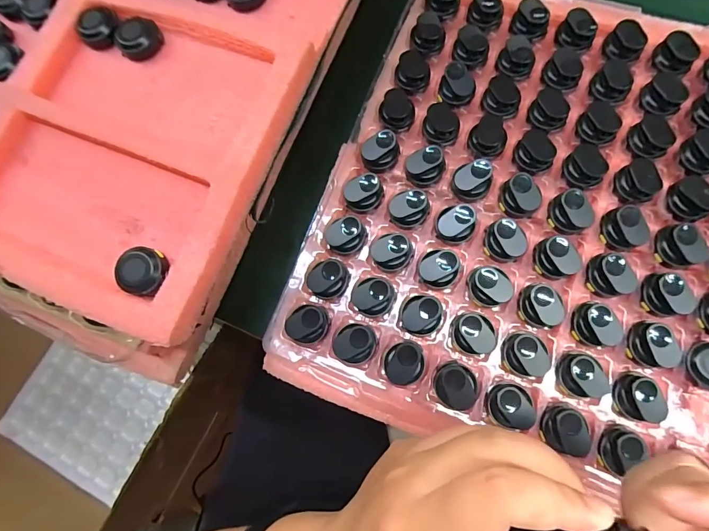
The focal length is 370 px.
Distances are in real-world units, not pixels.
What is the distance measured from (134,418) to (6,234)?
0.565 meters

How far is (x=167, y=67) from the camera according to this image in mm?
276

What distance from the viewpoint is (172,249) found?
23.5 centimetres

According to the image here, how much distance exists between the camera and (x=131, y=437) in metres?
0.693

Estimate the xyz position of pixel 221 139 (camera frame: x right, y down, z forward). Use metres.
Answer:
(-0.086, -0.082, 0.246)

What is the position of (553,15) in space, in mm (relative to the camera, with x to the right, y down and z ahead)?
(165, -207, 300)

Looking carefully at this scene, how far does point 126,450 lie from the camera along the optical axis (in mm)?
689

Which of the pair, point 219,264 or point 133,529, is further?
point 133,529

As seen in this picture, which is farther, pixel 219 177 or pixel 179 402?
pixel 179 402

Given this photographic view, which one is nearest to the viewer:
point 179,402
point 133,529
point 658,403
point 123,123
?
point 658,403

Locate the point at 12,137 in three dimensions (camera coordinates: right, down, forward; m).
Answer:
(-0.234, -0.088, 0.267)

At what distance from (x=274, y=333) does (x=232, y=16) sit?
22.9 cm

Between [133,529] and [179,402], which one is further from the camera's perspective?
[133,529]

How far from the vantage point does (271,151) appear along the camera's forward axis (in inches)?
9.74

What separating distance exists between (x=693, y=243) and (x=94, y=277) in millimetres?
387

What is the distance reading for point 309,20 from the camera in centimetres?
26.5

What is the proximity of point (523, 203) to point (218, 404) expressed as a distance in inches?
25.71

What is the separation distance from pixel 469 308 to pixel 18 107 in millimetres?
341

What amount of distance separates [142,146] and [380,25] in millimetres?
242

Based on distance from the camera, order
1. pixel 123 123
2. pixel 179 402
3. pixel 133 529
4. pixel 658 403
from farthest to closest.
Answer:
pixel 133 529
pixel 179 402
pixel 123 123
pixel 658 403

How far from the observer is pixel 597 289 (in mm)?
250

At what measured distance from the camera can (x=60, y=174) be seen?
0.863ft

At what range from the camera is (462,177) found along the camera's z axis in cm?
27.0
